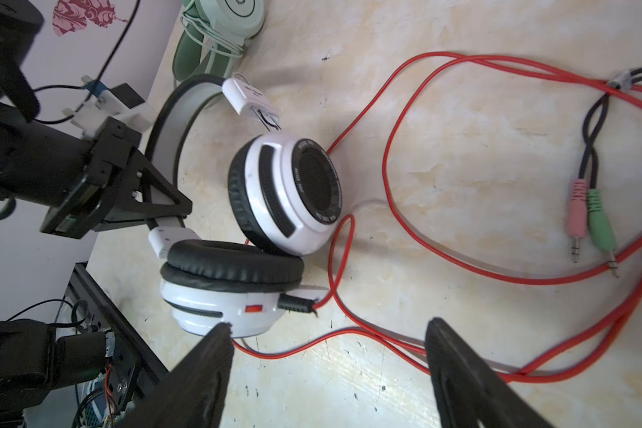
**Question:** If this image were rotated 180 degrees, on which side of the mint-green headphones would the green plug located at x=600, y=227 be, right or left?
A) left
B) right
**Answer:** A

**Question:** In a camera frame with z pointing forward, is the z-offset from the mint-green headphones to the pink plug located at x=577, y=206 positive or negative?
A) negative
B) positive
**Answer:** A

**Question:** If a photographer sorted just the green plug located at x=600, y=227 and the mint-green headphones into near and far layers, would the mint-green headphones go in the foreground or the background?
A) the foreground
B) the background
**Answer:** B

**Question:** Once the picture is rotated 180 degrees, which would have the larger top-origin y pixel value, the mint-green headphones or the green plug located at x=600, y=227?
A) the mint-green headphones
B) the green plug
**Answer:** A

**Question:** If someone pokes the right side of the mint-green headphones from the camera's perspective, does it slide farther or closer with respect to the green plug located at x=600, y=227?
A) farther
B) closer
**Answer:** A

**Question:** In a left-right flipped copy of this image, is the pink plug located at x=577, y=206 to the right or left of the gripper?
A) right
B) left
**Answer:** B

